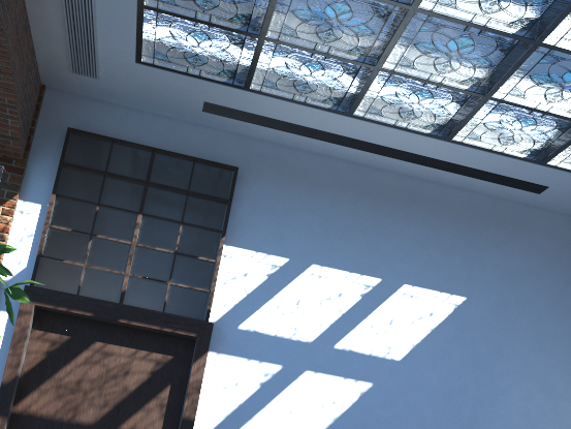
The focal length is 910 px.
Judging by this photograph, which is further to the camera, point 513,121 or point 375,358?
point 375,358

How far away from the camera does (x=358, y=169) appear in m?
7.61

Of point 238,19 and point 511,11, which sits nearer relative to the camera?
point 511,11

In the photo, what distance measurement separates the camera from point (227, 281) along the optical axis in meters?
7.15

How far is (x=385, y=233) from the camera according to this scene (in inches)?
295

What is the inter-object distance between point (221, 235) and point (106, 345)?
1.22 meters

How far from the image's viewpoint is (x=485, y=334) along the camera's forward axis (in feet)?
24.2

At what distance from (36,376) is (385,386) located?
8.69ft

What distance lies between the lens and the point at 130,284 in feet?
22.8

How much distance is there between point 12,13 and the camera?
5845 millimetres

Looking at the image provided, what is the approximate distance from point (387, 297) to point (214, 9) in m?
2.74

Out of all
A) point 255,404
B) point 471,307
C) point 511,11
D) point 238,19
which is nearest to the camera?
point 511,11

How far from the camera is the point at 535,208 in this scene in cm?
780

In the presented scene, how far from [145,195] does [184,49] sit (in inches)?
51.7

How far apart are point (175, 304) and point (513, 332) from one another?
2.78 m

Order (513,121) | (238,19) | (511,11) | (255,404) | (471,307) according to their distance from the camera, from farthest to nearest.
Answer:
(471,307) > (255,404) > (513,121) > (238,19) > (511,11)

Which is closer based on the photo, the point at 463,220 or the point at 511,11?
the point at 511,11

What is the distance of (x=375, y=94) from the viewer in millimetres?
6457

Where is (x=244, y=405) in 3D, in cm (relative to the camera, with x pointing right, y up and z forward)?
(-32, -145, 688)

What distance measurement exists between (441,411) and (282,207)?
6.81 feet

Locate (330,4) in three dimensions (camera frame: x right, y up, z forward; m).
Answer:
(0.27, 1.21, 5.51)

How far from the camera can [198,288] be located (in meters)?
7.03

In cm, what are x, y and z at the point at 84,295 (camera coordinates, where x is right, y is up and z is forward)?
(-149, -60, 688)
